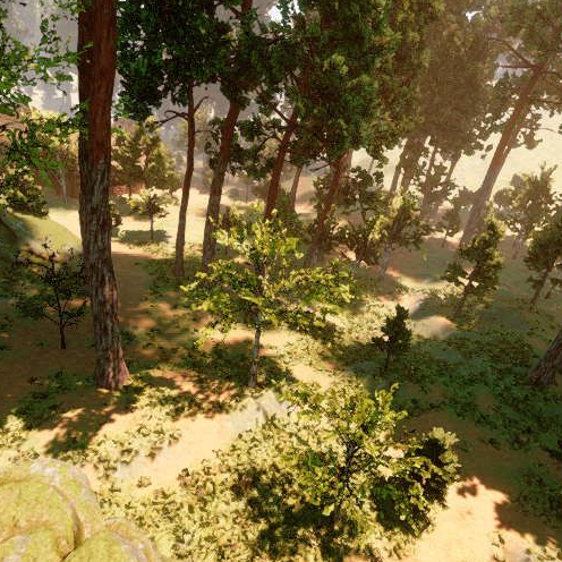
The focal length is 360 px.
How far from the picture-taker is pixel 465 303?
32.7m

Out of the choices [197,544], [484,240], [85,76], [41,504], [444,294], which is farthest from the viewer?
[444,294]

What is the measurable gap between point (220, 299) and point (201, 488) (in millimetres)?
6335

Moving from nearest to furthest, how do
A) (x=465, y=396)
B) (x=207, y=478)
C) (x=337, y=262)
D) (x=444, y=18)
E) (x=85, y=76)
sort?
(x=207, y=478) → (x=465, y=396) → (x=85, y=76) → (x=337, y=262) → (x=444, y=18)

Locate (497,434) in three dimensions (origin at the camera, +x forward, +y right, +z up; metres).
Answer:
(14.98, 9.57, -6.78)

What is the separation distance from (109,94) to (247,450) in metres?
13.2

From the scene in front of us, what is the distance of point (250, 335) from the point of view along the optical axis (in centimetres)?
2118

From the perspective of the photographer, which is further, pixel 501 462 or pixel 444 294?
pixel 444 294

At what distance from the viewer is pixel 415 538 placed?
10.8m

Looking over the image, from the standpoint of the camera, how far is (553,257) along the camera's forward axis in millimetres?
30153

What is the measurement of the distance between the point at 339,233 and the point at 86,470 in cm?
2554

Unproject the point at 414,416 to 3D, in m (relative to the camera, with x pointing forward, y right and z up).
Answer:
(15.81, 6.10, -6.21)

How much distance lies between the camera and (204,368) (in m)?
17.7

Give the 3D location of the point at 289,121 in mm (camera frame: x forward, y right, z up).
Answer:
(20349, 543, 8577)

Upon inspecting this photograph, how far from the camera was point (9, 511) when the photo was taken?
526 cm

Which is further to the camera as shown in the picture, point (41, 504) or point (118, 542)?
point (41, 504)

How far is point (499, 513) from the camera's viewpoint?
1166cm

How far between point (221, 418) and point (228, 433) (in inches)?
27.4

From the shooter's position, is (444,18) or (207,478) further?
(444,18)

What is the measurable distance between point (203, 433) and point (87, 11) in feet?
64.4

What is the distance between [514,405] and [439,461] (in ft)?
29.7

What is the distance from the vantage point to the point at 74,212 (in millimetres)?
44500

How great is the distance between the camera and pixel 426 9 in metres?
30.3
